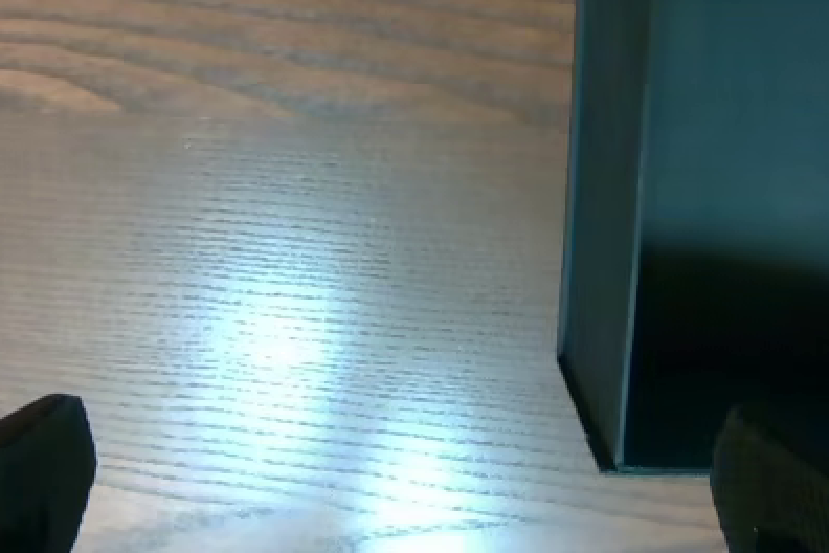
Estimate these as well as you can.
<question>tcp to the box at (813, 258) along the approach axis, how far</question>
<answer>About 0.164m.</answer>
<question>Could you tell me how far to the left or right the box is from the fingers?</question>
<answer>Approximately 0.168m right.</answer>
